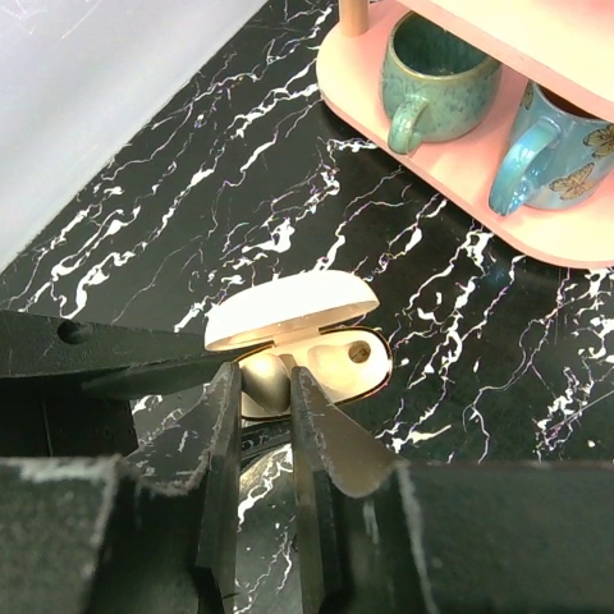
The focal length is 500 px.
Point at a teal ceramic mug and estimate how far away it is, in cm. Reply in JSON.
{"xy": [439, 82], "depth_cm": 40.4}
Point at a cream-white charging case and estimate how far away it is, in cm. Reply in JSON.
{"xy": [285, 312], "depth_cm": 14.5}
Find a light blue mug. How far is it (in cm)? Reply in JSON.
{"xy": [564, 150], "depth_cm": 35.9}
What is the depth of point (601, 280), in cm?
43.4
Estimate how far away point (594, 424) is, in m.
0.40
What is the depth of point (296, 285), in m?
0.15
